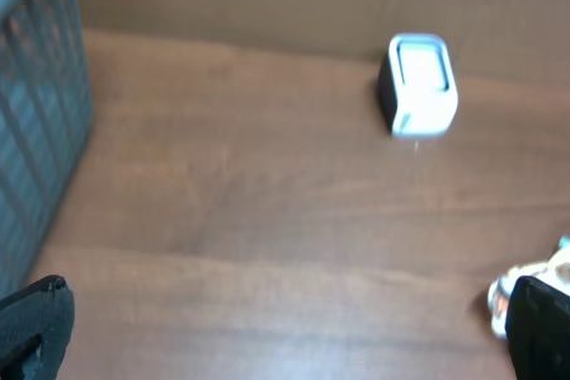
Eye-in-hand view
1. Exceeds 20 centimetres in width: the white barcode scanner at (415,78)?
no
